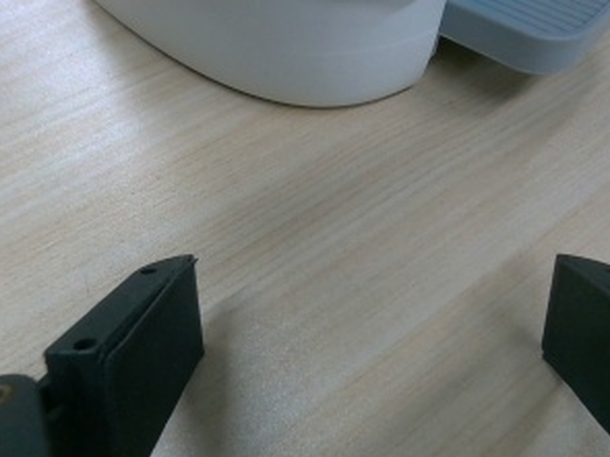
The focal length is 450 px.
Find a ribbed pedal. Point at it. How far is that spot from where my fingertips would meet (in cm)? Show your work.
Where the fingertips would meet: at (375, 278), depth ≈ 11.4 cm
Ribbed pedal: at (530, 32), depth ≈ 11.2 cm
Forward = object depth − fingertip depth = 11.2 − 11.4 = -0.2 cm
Right of the fingertips ≈ 3.9 cm
Down from the fingertips ≈ -6.2 cm
Distance = √(forward² + right² + down²) = √((-0.2)² + 3.9² + (-6.2)²) = 7.3 cm
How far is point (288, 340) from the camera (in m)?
0.11
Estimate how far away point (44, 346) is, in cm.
10.6
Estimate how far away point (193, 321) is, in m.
0.09
